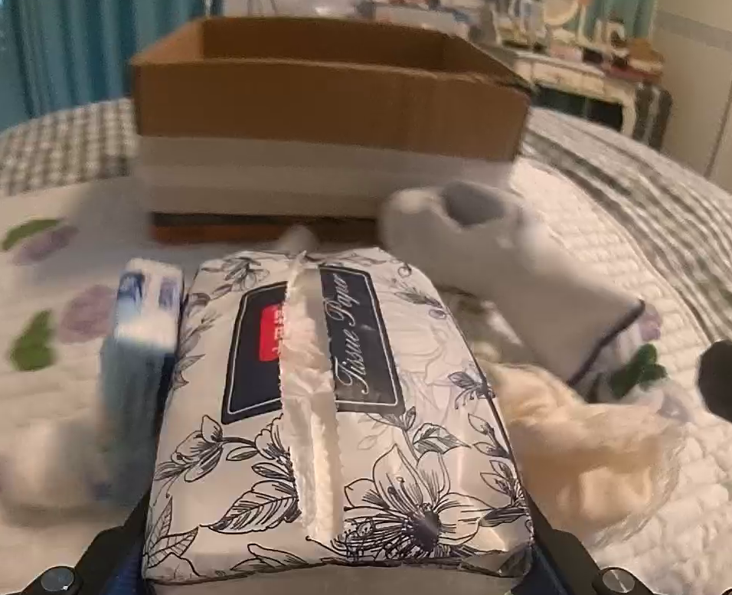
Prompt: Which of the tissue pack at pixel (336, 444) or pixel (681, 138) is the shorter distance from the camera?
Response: the tissue pack at pixel (336, 444)

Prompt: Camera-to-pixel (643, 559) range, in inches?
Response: around 5.7in

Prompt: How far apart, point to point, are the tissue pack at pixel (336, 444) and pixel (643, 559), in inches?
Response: around 6.1in

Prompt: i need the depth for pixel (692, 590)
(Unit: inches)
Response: around 5.2in

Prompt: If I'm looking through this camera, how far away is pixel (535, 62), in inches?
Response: around 67.0in

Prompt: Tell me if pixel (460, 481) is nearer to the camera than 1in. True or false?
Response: false

